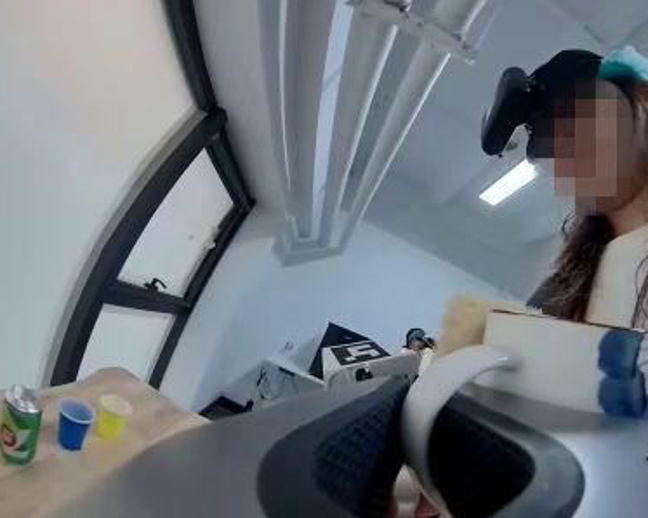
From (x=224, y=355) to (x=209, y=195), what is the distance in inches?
47.84

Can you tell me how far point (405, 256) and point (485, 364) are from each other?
3.017m

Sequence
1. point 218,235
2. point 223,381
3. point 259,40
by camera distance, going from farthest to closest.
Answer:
point 223,381, point 218,235, point 259,40

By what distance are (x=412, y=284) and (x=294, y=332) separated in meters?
1.395

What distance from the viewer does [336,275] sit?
2.838 metres

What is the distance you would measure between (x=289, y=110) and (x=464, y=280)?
281.0 cm

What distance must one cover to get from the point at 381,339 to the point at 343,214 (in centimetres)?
137.3

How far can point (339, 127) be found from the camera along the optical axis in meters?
1.201

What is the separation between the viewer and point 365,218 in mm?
3031

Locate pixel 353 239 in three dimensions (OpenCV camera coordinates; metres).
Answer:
(0.324, -0.224, 2.957)

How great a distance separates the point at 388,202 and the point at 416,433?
321.4cm

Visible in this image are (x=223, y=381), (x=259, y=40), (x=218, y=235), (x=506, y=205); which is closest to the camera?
(x=259, y=40)

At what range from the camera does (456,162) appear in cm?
252.1

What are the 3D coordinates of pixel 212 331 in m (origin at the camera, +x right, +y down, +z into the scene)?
(-0.770, 0.483, 1.817)

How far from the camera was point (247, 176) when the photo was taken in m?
1.714

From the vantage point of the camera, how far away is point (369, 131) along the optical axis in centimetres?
249.6

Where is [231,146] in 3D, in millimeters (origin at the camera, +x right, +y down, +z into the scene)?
(-535, -609, 1441)

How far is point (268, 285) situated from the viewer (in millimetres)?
2714

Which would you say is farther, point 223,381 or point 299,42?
point 223,381

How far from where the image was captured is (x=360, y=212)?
6.552ft

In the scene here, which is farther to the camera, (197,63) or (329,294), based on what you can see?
(329,294)

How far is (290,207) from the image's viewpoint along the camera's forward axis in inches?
80.67
